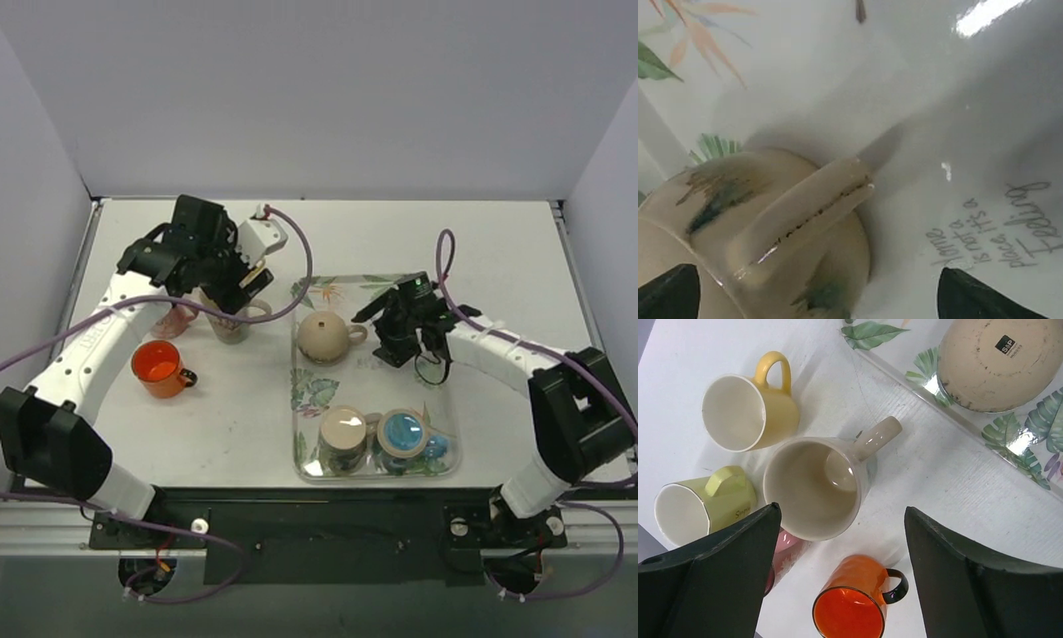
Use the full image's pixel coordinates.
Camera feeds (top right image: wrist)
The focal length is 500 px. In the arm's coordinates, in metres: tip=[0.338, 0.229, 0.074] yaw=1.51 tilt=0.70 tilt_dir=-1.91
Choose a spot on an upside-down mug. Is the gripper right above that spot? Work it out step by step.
Upside-down mug: at (743, 275)
Going straight down, the gripper lands at: (920, 184)
Error right in the image: about -0.026 m
Error up in the image: about -0.013 m
Image right, in the arm's axes = (cos(yaw), sin(yaw)) = (cos(1.51), sin(1.51)) = (0.061, 0.998)
Image up, in the arm's axes = (-sin(yaw), cos(yaw)) = (-0.998, 0.061)
Move = error right * image right + error up * image up = -0.026 * (0.061, 0.998) + (-0.013) * (-0.998, 0.061) = (0.011, -0.027) m
New position = tip + move = (0.338, 0.229) + (0.011, -0.027) = (0.349, 0.202) m
Distance to move = sqrt(0.011^2 + (-0.027)^2) = 0.029 m
Lined up (within 0.02 m)? 0.029 >= 0.02, so no
